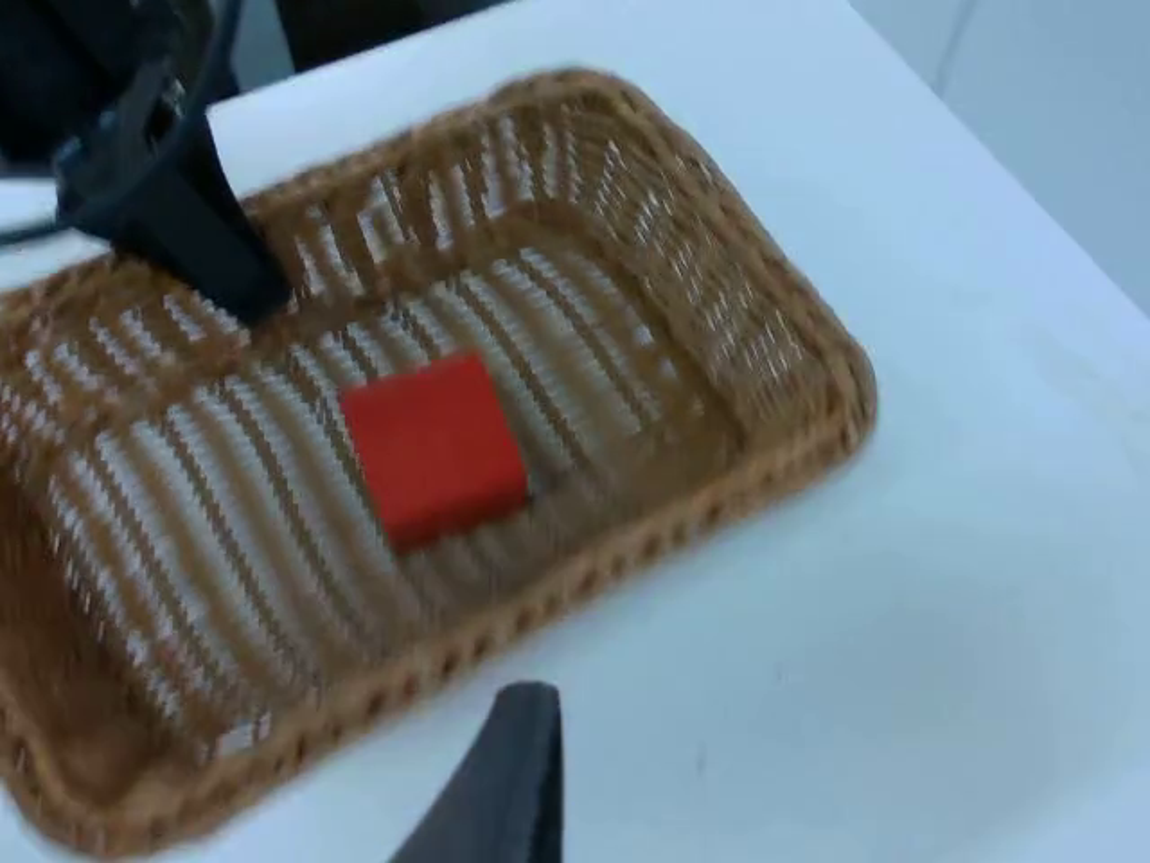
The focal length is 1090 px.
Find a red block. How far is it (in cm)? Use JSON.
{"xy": [444, 471], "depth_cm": 53.8}
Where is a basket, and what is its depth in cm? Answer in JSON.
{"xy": [212, 619], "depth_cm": 55.7}
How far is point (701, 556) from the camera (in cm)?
57.1
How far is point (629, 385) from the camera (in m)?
0.617
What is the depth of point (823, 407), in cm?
47.2
